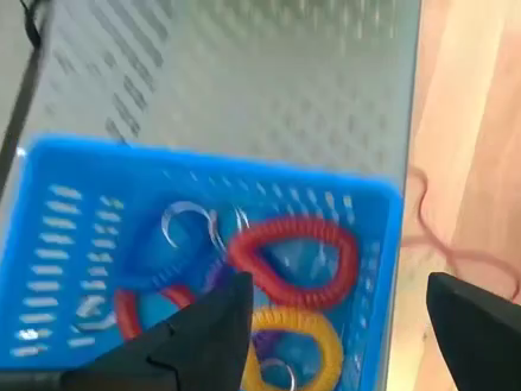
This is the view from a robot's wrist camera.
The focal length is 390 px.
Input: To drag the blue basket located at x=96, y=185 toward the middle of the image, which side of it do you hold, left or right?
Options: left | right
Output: right
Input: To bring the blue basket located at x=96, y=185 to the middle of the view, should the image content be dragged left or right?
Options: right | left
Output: right
